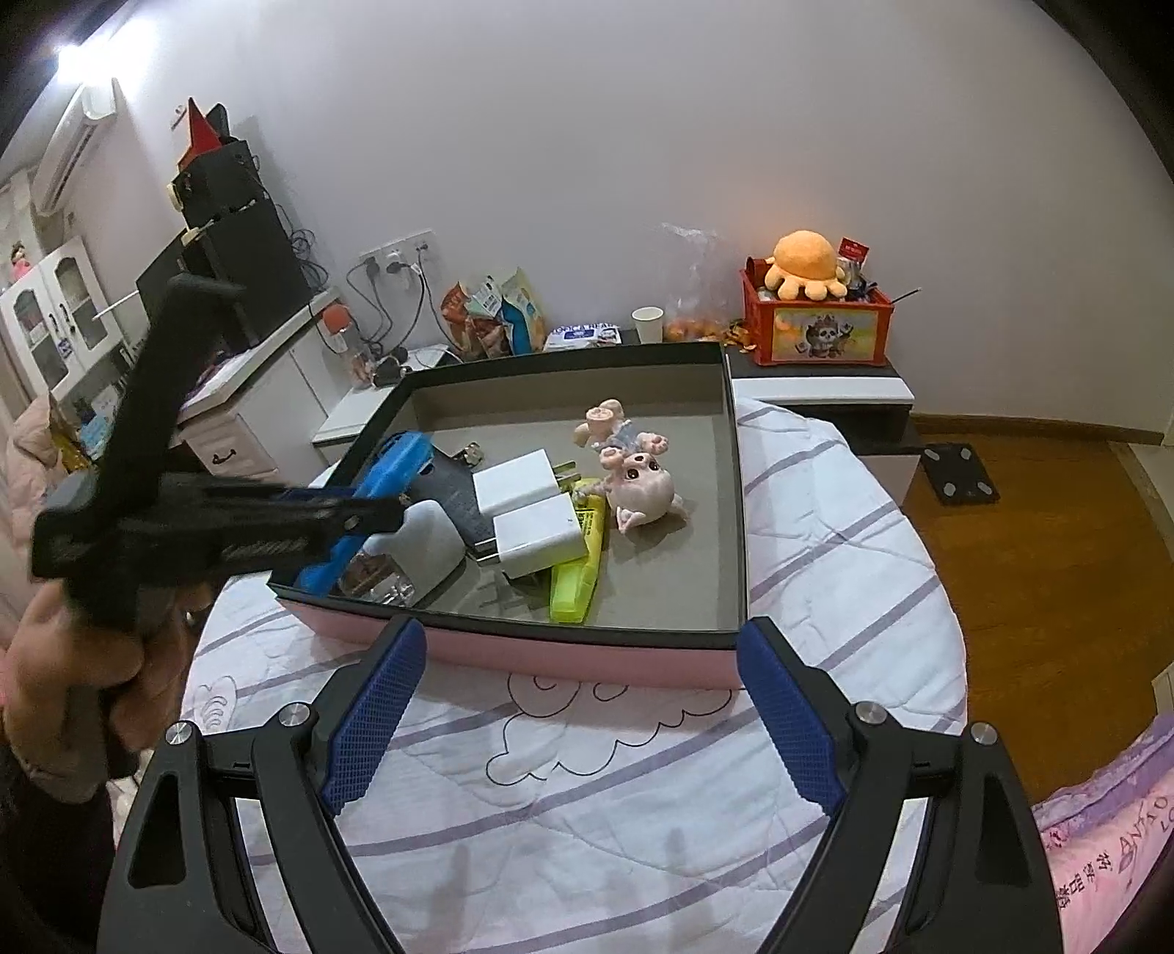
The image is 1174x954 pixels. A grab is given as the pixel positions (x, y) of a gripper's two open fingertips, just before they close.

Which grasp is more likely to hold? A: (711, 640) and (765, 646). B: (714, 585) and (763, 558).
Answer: B

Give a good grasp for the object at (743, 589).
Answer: [[713, 572], [762, 572]]

